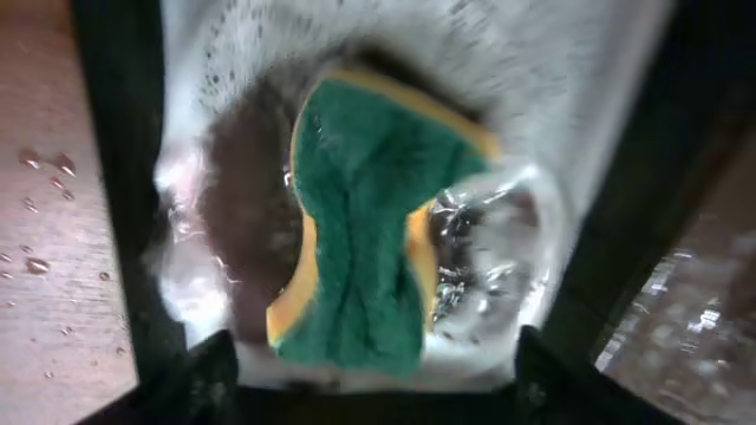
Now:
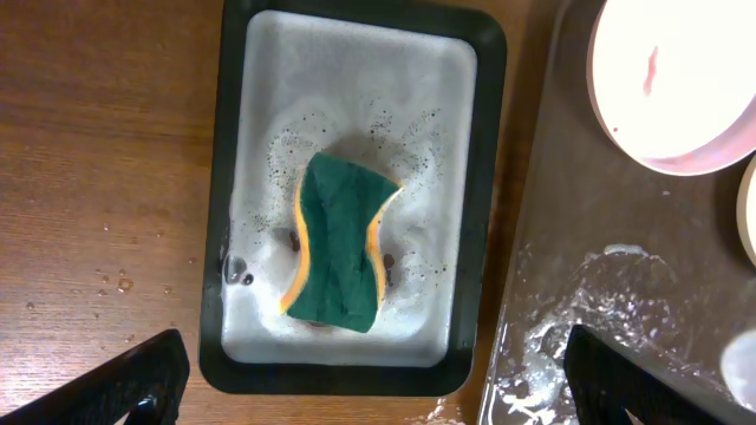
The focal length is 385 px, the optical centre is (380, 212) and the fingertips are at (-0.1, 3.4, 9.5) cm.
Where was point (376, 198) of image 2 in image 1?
[438, 179]
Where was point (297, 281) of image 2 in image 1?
[296, 297]
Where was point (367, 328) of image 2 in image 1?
[408, 370]
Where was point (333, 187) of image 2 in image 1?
[358, 152]
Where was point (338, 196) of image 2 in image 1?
[367, 172]
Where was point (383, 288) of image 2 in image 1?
[435, 313]
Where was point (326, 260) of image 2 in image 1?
[344, 271]
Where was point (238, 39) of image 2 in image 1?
out of view
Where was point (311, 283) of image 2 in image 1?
[318, 313]
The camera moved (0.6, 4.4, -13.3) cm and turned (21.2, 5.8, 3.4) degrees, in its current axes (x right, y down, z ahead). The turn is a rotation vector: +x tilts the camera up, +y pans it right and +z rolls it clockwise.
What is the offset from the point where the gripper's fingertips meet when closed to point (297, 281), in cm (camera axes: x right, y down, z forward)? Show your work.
Match in image 1: (296, 297)
Lens distortion: small
Corrected for the turn = (296, 297) rotated by (-21.2, -5.8, -3.4) degrees = (246, 482)
Disparity in y = 482 - 281 = 201 px
Pixels from centre = 482 - 212 = 270 px
Depth = (focal length * move down - pixels from centre * move ahead) / disparity = (385 * 4.4 - 270 * (-13.3)) / 201 = (1694 - (-3591)) / 201 = 5285 / 201 = 26.3 cm
Right of the camera = (x - centre x) * depth / focal length = (297 - 380) * 26.3 / 385 = -5.7 cm
Down from the camera = (y - centre y) * depth / focal length = (281 - 212) * 26.3 / 385 = 4.7 cm
From the fingertips = (right, down, depth) - fingertips = (-5.7, 4.7, 26.3) - (-0.1, 3.4, 9.5) = (-5.6, 1.3, 16.8) cm
Would closing now pinch that exact spot? no
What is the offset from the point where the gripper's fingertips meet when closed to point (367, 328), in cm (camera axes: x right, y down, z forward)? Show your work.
Match in image 1: (408, 370)
Lens distortion: small
Corrected for the turn = (408, 370) rotated by (-21.2, -5.8, -3.4) degrees = (388, 575)
Disparity in y = 575 - 328 = 247 px
Pixels from centre = 575 - 212 = 363 px
Depth = (focal length * move down - pixels from centre * move ahead) / disparity = (385 * 4.4 - 363 * (-13.3)) / 247 = (1694 - (-4827.9)) / 247 = 6521.9 / 247 = 26.4 cm
Right of the camera = (x - centre x) * depth / focal length = (367 - 380) * 26.4 / 385 = -0.9 cm
Down from the camera = (y - centre y) * depth / focal length = (328 - 212) * 26.4 / 385 = 8.0 cm
From the fingertips = (right, down, depth) - fingertips = (-0.9, 8.0, 26.4) - (-0.1, 3.4, 9.5) = (-0.8, 4.6, 16.9) cm
Would closing now pinch that exact spot? no
